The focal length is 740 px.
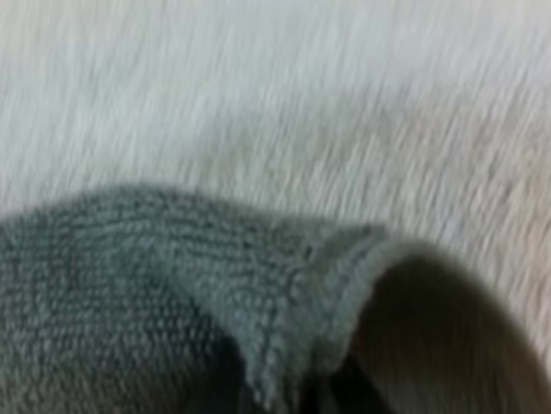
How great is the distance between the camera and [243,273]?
0.367ft

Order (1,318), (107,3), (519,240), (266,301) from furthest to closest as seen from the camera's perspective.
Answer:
1. (107,3)
2. (519,240)
3. (1,318)
4. (266,301)

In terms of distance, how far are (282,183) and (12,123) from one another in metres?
0.101

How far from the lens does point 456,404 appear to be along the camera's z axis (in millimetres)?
167

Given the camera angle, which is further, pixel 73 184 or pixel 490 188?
pixel 73 184

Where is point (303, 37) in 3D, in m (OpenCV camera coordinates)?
(0.007, -0.045, 0.199)

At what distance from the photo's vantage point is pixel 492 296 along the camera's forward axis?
0.580 ft

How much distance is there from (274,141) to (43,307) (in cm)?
8.8

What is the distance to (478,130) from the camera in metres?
0.180

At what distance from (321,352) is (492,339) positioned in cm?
8.5

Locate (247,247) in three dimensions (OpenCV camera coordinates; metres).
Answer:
(-0.004, 0.006, 0.116)

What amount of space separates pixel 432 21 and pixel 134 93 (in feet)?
0.293

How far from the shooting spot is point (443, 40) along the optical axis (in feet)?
0.605

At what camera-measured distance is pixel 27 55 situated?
0.241m

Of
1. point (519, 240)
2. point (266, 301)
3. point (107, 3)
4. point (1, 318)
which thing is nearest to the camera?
point (266, 301)

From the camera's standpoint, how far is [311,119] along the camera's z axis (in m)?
0.197

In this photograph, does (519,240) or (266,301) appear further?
(519,240)

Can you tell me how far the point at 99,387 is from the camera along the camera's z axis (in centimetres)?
12.8

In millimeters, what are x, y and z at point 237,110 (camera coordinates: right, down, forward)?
(-11, -27, 207)

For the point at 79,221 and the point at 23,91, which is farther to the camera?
the point at 23,91

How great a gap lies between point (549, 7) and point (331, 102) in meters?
0.055

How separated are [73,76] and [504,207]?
13.6 centimetres

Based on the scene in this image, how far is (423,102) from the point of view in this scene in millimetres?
185
